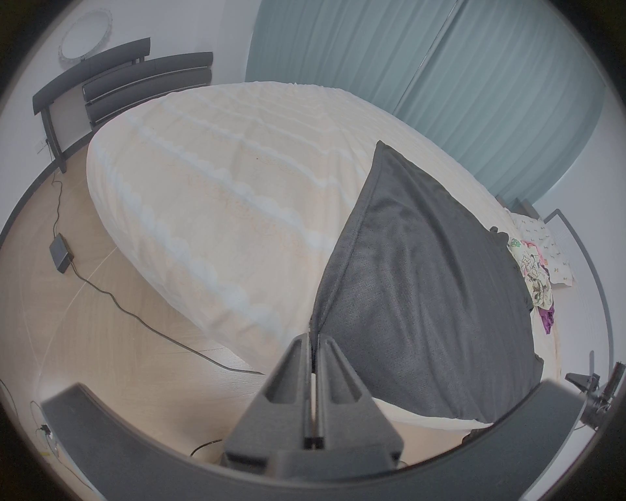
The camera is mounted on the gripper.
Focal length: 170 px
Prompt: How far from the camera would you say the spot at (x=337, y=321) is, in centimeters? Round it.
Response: The depth is 11 cm.

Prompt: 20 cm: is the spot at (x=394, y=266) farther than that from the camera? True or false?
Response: false

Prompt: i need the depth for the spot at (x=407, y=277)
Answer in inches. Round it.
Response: It's about 6 in away.

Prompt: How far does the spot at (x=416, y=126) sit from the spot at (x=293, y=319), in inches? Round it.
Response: Approximately 69 in.

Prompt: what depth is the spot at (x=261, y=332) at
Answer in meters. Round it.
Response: That's 0.11 m.

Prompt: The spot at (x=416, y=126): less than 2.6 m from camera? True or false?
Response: true

